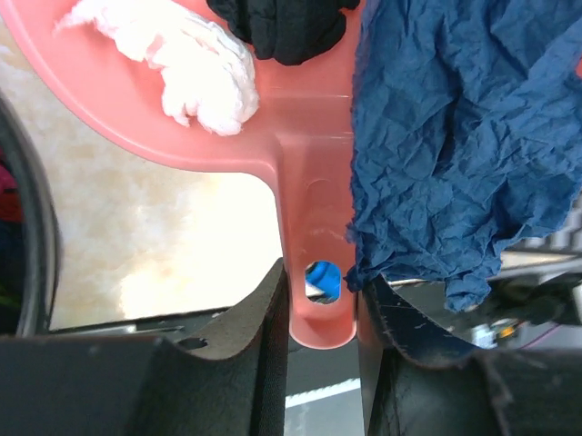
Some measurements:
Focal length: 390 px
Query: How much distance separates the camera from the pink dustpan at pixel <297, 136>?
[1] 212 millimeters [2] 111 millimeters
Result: [2] 111 millimeters
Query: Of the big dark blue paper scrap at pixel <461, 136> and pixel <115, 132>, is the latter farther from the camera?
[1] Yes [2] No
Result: [1] Yes
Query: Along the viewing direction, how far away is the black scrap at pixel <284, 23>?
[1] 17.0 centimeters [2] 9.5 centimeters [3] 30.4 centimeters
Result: [2] 9.5 centimeters
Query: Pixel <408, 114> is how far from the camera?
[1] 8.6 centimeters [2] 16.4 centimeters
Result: [1] 8.6 centimeters
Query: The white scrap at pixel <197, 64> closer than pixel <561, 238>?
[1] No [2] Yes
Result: [2] Yes
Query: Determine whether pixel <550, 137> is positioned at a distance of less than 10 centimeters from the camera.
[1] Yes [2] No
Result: [1] Yes
